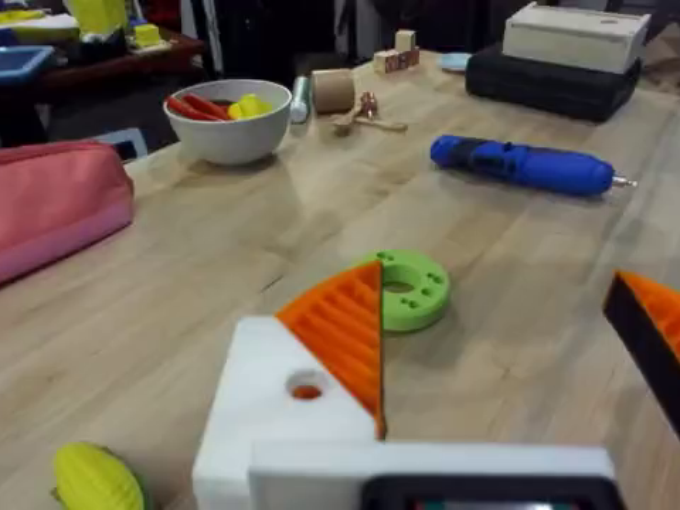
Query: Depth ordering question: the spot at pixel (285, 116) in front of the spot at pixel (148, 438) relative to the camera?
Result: Nope
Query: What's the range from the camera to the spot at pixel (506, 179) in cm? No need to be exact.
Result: 59 centimetres
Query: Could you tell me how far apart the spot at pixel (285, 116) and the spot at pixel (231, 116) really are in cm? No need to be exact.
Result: 7 centimetres
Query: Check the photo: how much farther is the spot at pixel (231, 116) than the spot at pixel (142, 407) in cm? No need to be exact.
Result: 30 centimetres
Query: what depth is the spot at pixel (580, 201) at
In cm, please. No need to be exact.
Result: 55 centimetres
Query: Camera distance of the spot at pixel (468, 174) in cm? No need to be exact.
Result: 61 centimetres
